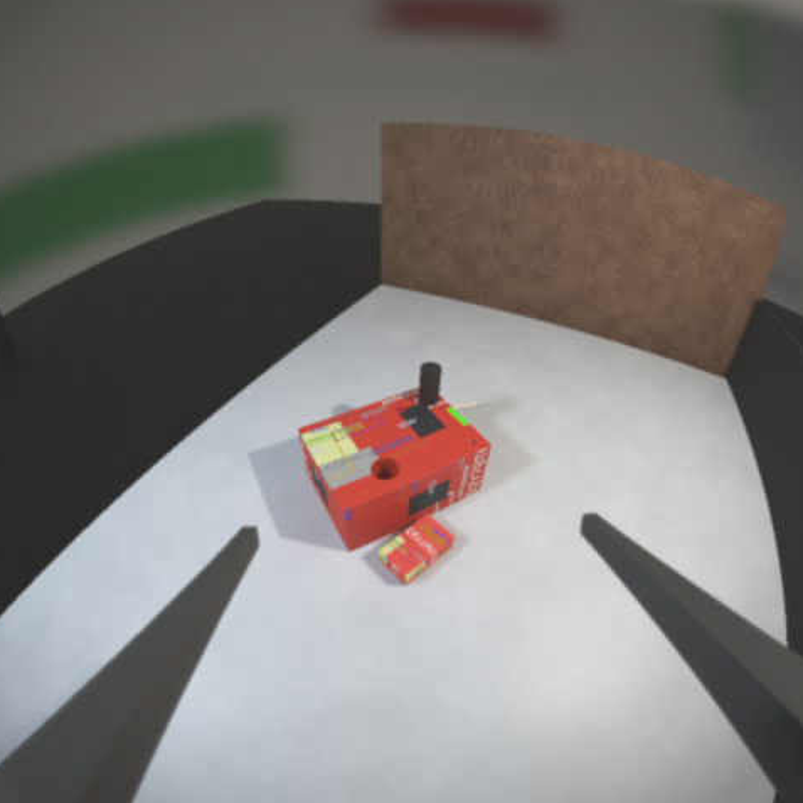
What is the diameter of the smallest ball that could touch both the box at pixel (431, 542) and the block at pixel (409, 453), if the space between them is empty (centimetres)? 0.8 cm
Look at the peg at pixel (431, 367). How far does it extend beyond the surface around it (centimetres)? 4.2 cm
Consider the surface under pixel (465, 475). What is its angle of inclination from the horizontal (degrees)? 90 degrees
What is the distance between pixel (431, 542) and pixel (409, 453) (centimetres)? 8.5 cm
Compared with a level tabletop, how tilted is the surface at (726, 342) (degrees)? 90 degrees
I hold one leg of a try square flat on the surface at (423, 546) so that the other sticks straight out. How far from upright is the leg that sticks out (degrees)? 1 degree
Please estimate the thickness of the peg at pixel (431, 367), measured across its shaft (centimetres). 2.2 cm
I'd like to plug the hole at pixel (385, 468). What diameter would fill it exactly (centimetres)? 2.6 cm
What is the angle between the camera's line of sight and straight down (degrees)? 51 degrees
